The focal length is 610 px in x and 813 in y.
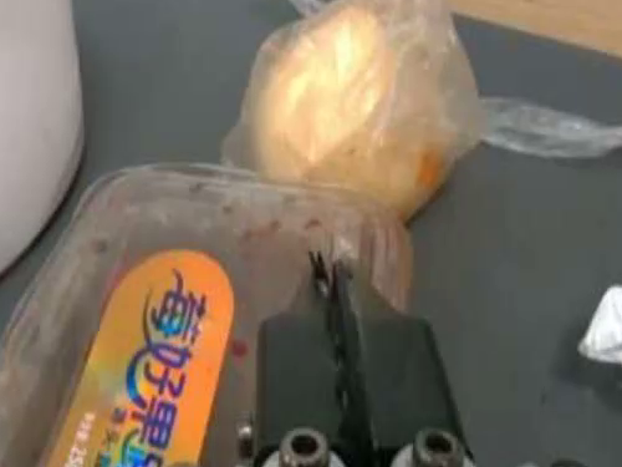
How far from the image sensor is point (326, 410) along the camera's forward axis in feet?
0.34

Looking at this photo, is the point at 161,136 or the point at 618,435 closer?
the point at 618,435

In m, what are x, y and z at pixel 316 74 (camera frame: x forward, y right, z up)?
(0.215, 0.002, 0.041)

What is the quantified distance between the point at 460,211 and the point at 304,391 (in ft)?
0.50

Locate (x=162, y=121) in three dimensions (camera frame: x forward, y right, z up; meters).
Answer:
(0.305, -0.074, 0.042)

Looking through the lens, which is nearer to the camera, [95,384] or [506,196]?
[95,384]

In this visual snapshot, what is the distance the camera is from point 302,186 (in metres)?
0.21

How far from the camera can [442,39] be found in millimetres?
223

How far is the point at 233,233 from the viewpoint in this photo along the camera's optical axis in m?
0.20

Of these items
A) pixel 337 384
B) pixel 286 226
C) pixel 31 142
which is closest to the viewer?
pixel 337 384

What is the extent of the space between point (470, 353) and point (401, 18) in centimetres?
9.1

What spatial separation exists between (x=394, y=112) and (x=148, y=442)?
0.12 metres

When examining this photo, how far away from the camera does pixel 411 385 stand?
0.348 feet

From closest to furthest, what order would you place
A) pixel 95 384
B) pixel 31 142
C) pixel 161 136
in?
pixel 95 384
pixel 31 142
pixel 161 136

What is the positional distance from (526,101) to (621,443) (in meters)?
0.14

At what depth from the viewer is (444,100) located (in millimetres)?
222

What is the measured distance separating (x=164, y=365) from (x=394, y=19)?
121mm

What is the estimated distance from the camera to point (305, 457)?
89mm

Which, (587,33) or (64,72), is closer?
(64,72)

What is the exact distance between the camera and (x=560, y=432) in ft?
0.58

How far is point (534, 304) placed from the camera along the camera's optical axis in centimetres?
21.0

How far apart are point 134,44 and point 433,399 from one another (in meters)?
0.31

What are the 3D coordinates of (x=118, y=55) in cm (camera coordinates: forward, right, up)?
(35.5, -11.2, 7.7)
